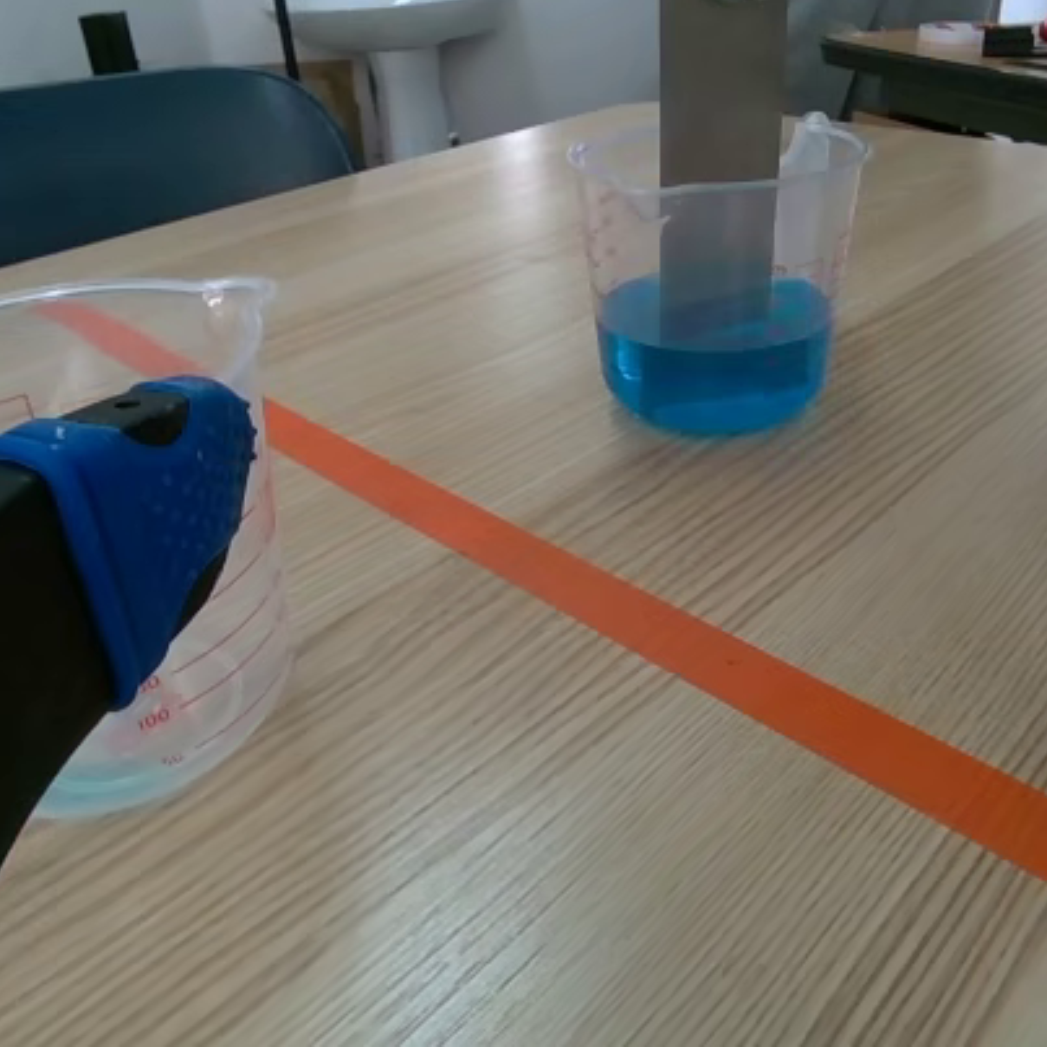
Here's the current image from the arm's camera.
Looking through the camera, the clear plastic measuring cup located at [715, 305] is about 311 mm away.
